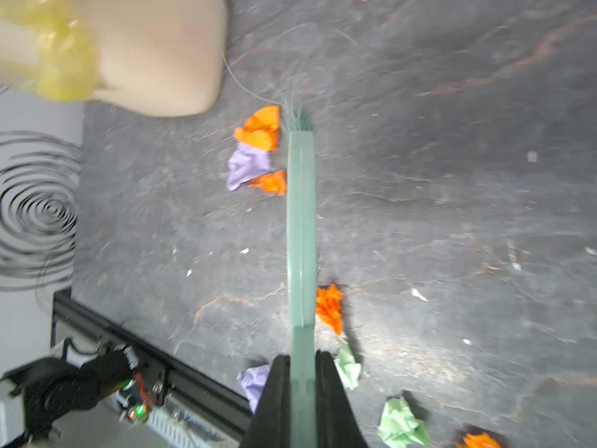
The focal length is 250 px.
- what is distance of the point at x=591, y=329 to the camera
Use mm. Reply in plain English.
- 196mm.
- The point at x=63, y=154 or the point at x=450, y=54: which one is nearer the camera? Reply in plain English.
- Going with the point at x=450, y=54.
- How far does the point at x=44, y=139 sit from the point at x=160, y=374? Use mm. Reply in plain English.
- Estimated: 541mm.
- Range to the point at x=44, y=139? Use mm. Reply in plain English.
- 555mm from the camera.
